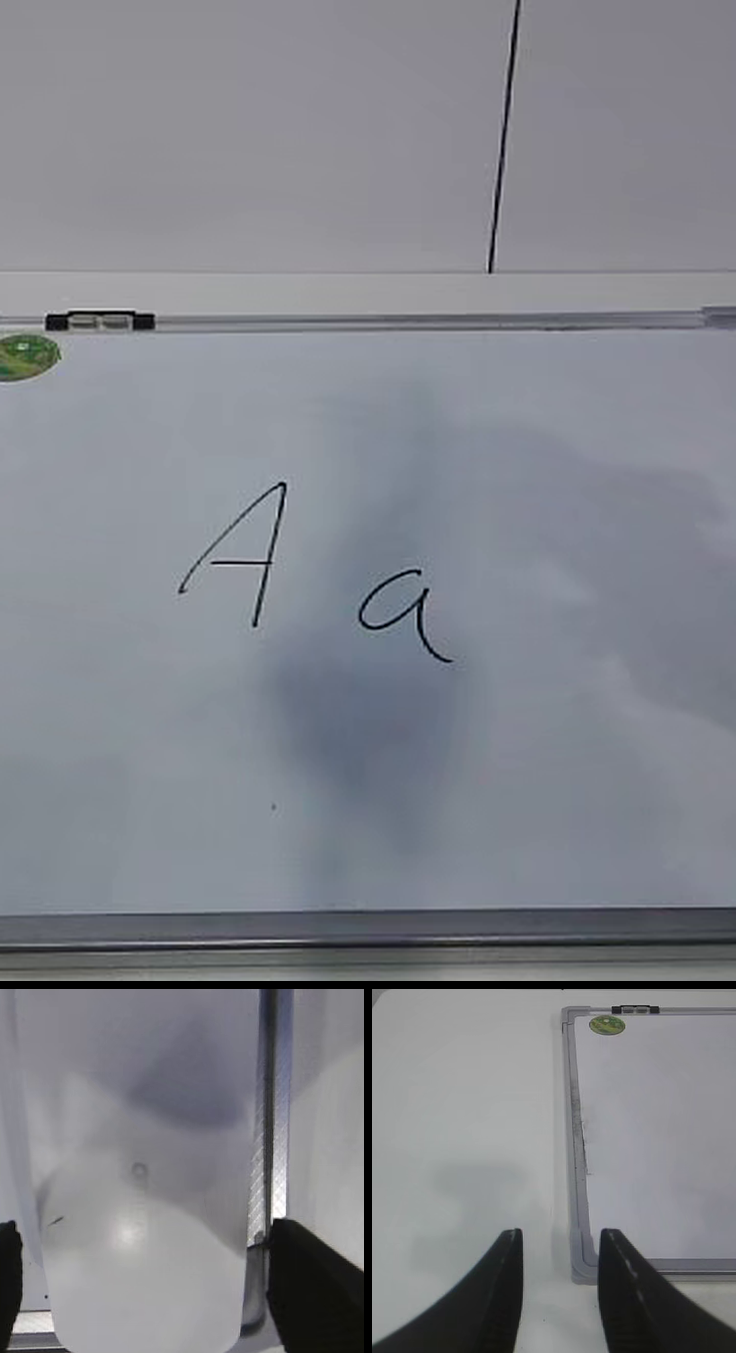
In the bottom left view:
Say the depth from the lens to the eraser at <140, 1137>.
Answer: 12.1 centimetres
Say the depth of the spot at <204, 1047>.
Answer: 11.4 centimetres
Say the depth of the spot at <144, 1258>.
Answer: 13.6 centimetres
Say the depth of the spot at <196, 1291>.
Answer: 14.2 centimetres
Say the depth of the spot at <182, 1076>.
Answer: 11.6 centimetres
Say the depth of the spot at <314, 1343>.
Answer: 9.3 centimetres
